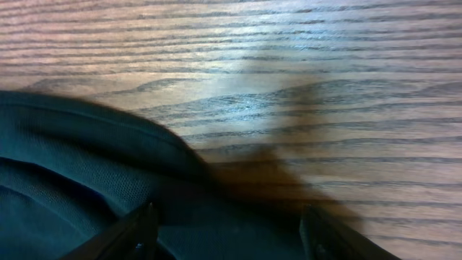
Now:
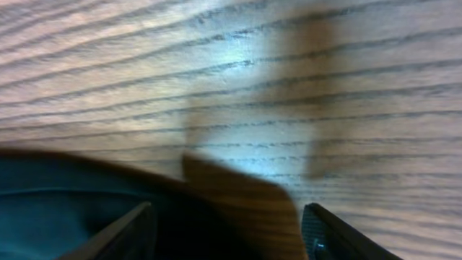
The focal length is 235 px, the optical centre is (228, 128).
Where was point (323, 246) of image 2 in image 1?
on the gripper
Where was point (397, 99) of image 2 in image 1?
[372, 224]
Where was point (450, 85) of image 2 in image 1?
[410, 219]
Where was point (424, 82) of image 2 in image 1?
[391, 214]
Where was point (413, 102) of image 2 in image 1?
[385, 228]
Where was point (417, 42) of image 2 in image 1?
[383, 186]
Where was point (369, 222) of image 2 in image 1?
out of view
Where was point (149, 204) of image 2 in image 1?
on the gripper
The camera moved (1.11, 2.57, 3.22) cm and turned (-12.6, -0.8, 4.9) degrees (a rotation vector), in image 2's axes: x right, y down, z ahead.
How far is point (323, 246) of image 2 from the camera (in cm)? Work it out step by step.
In image 1: it moves with the camera, so can't triangulate
Depth ~ 7.7 cm
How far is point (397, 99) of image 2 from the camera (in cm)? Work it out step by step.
In image 1: (372, 224)
Lens distortion: small
Without the rotation = (372, 224) rotated by (12.6, 0.8, -4.9) degrees = (373, 157)
Shift in y = 157 - 99 = 58 px
Pixels from centre = 157 - 128 = 29 px
Depth = (focal length * move down - pixels from centre * move ahead) / shift = (235 * 2.57 - 29 * 3.22) / 58 = (603.95 - 93.38) / 58 = 510.57 / 58 = 8.8 cm
